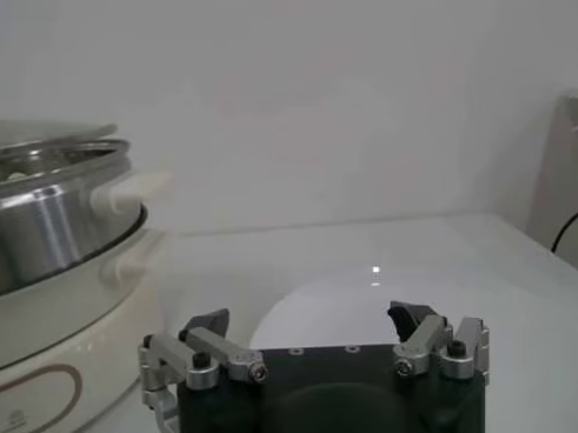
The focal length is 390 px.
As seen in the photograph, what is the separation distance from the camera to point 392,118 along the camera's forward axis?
0.694 metres

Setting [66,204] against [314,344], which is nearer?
[66,204]

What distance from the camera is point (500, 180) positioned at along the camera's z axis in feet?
2.440

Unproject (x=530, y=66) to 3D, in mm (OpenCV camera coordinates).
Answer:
(424, -263, 678)

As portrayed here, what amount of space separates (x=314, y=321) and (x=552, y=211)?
0.615 m

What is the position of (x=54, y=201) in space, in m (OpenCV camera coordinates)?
(-0.172, -0.011, 0.283)

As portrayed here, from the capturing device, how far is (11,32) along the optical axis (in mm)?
634

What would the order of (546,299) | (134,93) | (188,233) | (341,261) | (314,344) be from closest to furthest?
(314,344) → (546,299) → (341,261) → (134,93) → (188,233)

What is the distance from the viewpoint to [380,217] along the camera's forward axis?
2.470ft

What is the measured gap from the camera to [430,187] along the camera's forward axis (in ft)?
2.429

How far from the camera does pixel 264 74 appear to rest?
0.661m

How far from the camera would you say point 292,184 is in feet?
2.383

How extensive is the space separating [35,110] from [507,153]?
0.859 m

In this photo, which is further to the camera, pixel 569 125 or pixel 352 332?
pixel 569 125

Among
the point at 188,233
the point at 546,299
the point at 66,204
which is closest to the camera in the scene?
the point at 66,204

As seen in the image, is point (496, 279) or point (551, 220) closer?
point (496, 279)

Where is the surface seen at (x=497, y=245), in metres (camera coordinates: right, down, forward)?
(0.331, 0.046, 0.611)

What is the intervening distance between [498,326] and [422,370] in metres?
0.328

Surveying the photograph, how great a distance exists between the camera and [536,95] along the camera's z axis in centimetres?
69.5

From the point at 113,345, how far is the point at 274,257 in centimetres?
32.3

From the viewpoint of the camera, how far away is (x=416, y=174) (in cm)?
73.1

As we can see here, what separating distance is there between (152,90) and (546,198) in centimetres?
77.1

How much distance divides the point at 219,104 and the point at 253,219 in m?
0.218
